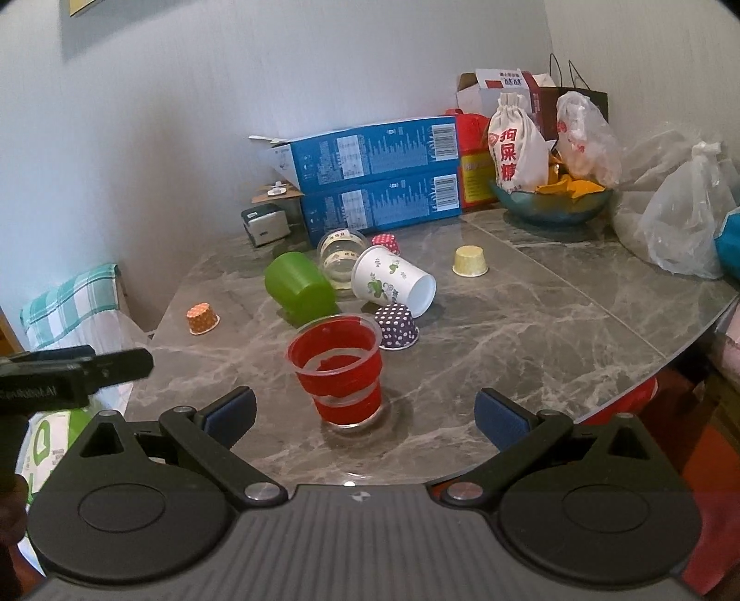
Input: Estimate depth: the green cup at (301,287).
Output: I'd estimate 38.7 cm.
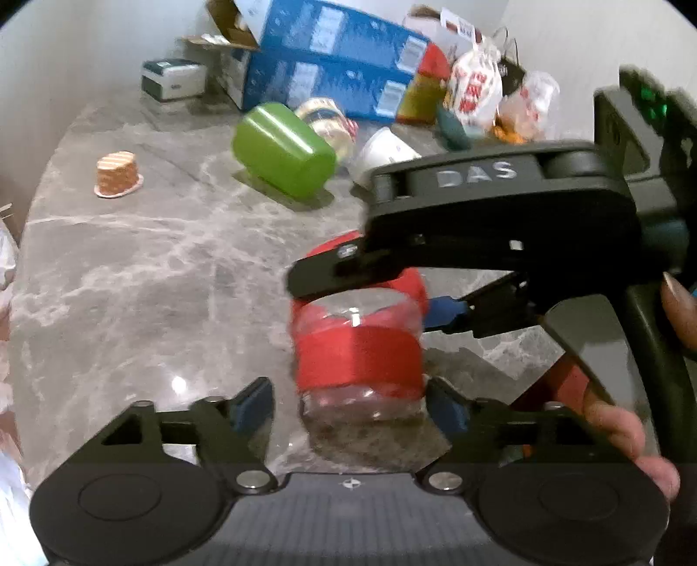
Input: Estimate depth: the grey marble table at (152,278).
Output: I'd estimate 18.3 cm.
